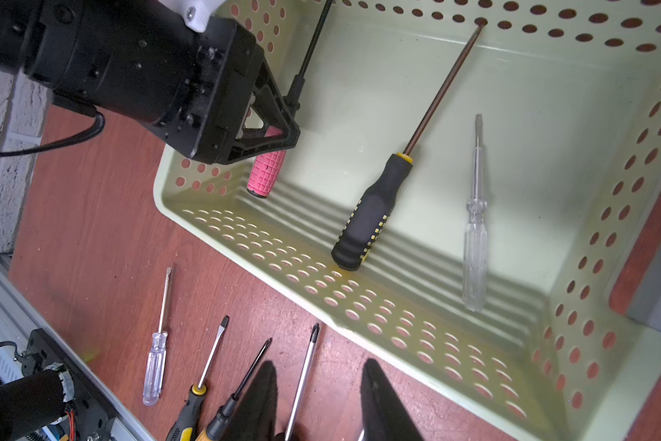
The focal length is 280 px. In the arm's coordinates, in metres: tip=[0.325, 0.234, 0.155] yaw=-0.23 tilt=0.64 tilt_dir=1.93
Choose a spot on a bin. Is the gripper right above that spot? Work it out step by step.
Bin: pixel (367, 314)
Spot straight below the gripper: (380, 311)
Error right in the picture ≈ -0.007 m
Error up in the picture ≈ -0.001 m
Picture right, in the arm's axes = (cos(yaw), sin(yaw)) = (cos(-0.23), sin(-0.23)) = (0.974, -0.228)
Picture up, in the arm's axes = (-sin(yaw), cos(yaw)) = (0.228, 0.974)
Move = error right × picture right + error up × picture up = -0.007 × (0.974, -0.228) + (-0.001) × (0.228, 0.974) = (-0.007, 0.001) m
New position = tip + move = (0.325, 0.234) + (-0.007, 0.001) = (0.318, 0.235) m
Length of the move = √((-0.007)² + 0.001²) = 0.007 m
Lined up (within 0.02 m)? 0.007 < 0.02, so yes
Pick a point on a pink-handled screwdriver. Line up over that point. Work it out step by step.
Pink-handled screwdriver: pixel (267, 172)
Spot straight below the gripper: (380, 311)
Error right in the picture ≈ -0.102 m
Error up in the picture ≈ 0.095 m
Picture right, in the arm's axes = (cos(yaw), sin(yaw)) = (cos(-0.23), sin(-0.23)) = (0.974, -0.228)
Picture up, in the arm's axes = (-sin(yaw), cos(yaw)) = (0.228, 0.974)
Move = error right × picture right + error up × picture up = -0.102 × (0.974, -0.228) + 0.095 × (0.228, 0.974) = (-0.078, 0.116) m
New position = tip + move = (0.325, 0.234) + (-0.078, 0.116) = (0.247, 0.350) m
Length of the move = √((-0.078)² + 0.116²) = 0.140 m
Lined up already (within 0.02 m)? 0.140 ≥ 0.02, so no
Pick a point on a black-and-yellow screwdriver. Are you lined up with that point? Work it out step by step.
Black-and-yellow screwdriver: pixel (367, 217)
Spot straight below the gripper: (380, 311)
Error right in the picture ≈ -0.015 m
Error up in the picture ≈ 0.058 m
Picture right, in the arm's axes = (cos(yaw), sin(yaw)) = (cos(-0.23), sin(-0.23)) = (0.974, -0.228)
Picture up, in the arm's axes = (-sin(yaw), cos(yaw)) = (0.228, 0.974)
Move = error right × picture right + error up × picture up = -0.015 × (0.974, -0.228) + 0.058 × (0.228, 0.974) = (-0.001, 0.060) m
New position = tip + move = (0.325, 0.234) + (-0.001, 0.060) = (0.324, 0.294) m
Length of the move = √((-0.001)² + 0.060²) = 0.060 m
Lined up (within 0.02 m)? 0.060 ≥ 0.02, so no
